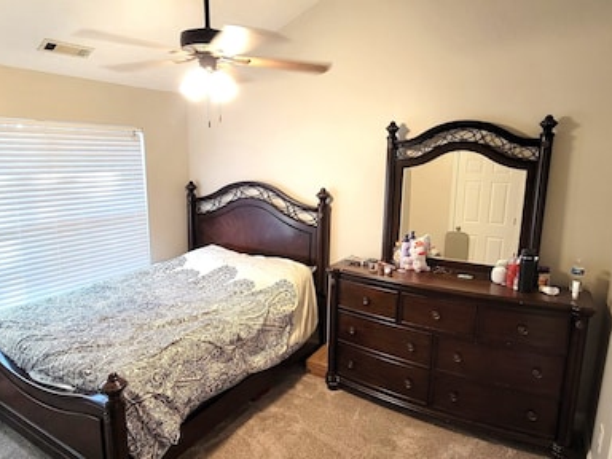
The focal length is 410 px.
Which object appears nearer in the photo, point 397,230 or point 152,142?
point 397,230

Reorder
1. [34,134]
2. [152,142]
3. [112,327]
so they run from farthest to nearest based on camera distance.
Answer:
[152,142]
[34,134]
[112,327]

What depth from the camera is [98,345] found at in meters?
2.06

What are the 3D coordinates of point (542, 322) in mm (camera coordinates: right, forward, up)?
(1272, 2268, -504)

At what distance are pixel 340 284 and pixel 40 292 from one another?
226cm

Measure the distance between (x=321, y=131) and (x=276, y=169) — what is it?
522 mm

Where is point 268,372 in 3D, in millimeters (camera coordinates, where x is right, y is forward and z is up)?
(-263, 2783, -977)

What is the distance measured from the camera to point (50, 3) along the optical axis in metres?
2.20

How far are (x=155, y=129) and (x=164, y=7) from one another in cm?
126

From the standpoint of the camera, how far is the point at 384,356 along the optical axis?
107 inches

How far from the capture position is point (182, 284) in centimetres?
305

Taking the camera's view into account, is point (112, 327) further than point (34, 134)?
No

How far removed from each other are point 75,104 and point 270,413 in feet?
8.68

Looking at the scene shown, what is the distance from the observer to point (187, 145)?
12.9 feet

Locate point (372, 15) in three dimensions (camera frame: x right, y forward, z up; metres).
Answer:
(0.46, 2.92, 1.52)

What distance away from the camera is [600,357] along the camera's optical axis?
241cm

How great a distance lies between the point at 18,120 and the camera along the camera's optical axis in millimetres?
2686

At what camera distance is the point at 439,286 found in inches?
98.2

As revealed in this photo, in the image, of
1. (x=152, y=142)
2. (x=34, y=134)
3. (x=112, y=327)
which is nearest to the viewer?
(x=112, y=327)

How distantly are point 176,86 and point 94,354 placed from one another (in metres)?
2.53

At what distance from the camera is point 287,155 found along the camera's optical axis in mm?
3410

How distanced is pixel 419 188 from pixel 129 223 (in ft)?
8.10

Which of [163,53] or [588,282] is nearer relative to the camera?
[588,282]
